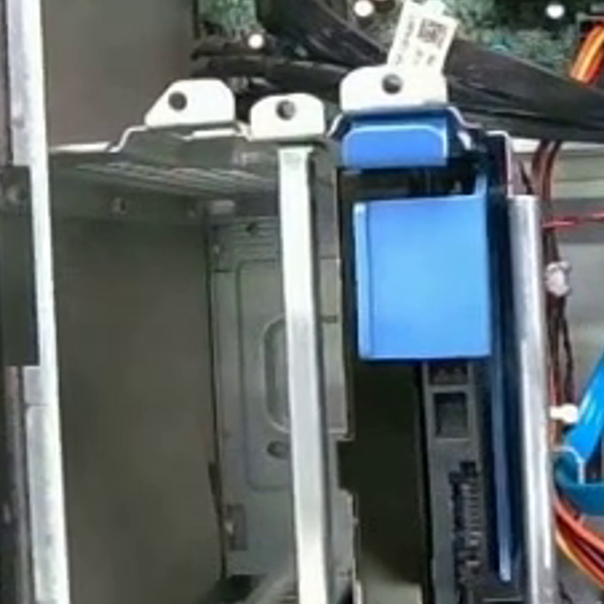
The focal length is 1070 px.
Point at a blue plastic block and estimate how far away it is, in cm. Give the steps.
Location: (423, 249)
Opposite edges: (420, 199), (427, 359)
Span in pixels = sqrt((427 - 420)**2 + (359 - 199)**2) = 160 px
Actual span ~ 2.6 cm
Depth = focal length * actual span / span in pixels = 1070 * 2.6 / 160 = 17.4 cm
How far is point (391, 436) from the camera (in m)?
0.18
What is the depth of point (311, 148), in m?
0.18
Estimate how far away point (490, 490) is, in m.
0.18
